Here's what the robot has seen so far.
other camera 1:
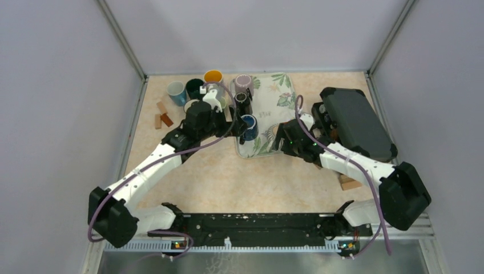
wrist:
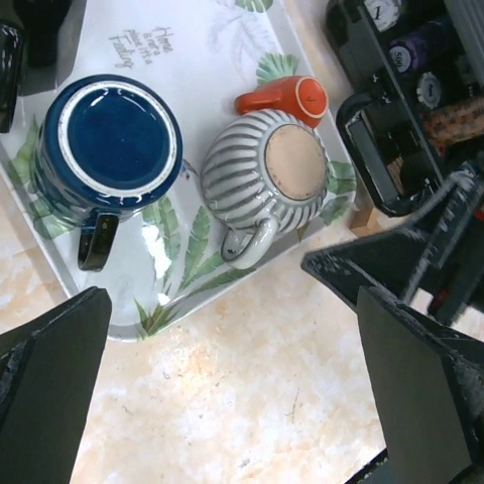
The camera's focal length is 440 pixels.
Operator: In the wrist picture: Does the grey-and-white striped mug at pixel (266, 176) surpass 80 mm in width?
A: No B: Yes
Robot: B
